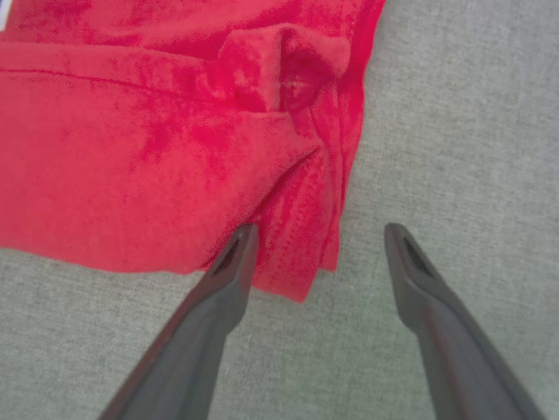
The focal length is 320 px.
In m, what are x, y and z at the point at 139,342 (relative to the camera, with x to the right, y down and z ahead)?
(-0.053, 0.050, 0.127)

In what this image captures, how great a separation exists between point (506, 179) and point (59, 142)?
6.81 inches

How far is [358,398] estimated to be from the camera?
12.4 centimetres

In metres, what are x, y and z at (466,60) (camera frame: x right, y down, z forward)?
(0.080, -0.064, 0.128)

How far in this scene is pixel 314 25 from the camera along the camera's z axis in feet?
0.38

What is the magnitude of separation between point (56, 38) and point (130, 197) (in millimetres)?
67

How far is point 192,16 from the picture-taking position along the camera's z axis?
0.12m

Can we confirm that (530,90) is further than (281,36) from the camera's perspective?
Yes

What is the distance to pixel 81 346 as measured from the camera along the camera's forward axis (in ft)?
0.42

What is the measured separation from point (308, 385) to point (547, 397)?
0.10 m

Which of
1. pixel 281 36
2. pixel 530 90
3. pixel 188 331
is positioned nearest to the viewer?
pixel 188 331

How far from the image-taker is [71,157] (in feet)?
0.40

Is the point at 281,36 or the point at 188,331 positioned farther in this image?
the point at 281,36

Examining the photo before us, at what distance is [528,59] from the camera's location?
0.13m

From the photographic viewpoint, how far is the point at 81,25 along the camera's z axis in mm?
126

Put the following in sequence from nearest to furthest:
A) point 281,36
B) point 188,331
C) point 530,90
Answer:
1. point 188,331
2. point 281,36
3. point 530,90

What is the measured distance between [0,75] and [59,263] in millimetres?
71

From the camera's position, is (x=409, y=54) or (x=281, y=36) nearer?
(x=281, y=36)

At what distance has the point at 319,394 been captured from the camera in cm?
12.4

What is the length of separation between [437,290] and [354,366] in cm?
6.5

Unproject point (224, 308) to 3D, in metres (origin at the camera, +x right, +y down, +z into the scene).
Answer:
(-0.013, 0.024, 0.079)

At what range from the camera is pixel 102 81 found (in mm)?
121

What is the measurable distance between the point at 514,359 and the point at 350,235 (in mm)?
89
